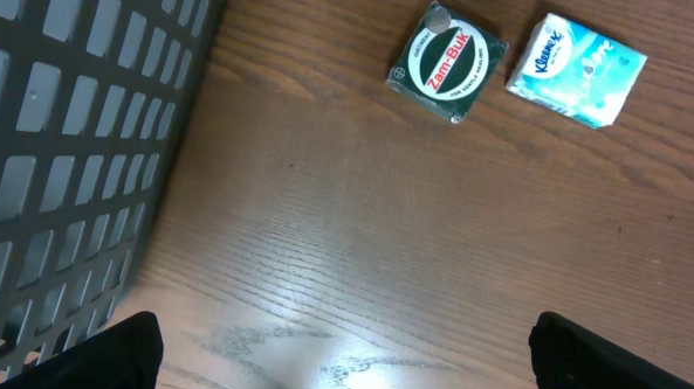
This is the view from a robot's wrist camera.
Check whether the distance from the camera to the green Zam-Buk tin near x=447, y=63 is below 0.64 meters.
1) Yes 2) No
1)
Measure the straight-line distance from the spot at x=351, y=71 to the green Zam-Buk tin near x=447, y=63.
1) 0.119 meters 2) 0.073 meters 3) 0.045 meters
2)
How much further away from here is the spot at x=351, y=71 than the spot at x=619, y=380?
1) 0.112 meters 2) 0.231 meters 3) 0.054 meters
2)
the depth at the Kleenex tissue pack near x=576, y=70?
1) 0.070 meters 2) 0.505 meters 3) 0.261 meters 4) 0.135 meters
3)
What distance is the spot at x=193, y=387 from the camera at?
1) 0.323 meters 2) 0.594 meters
1)
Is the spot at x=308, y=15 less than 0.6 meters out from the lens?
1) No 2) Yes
2)
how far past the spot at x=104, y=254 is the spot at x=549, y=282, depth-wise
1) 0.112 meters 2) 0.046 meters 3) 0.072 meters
3)
